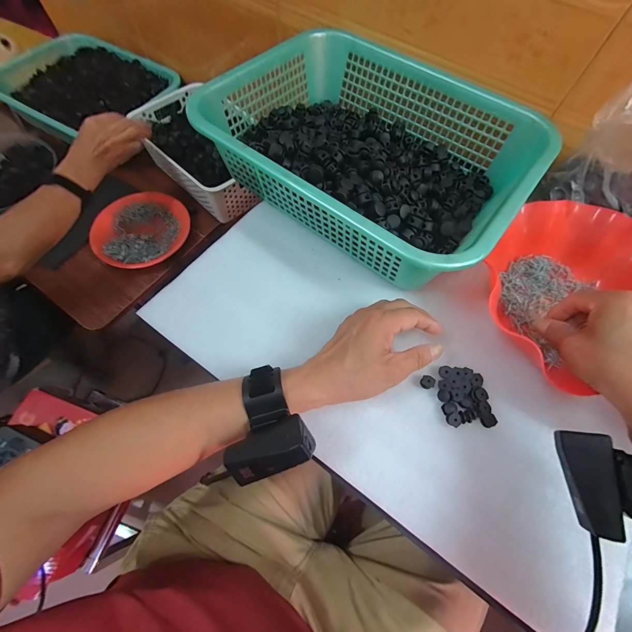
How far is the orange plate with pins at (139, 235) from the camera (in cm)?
65.6
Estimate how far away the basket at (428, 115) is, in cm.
40.3
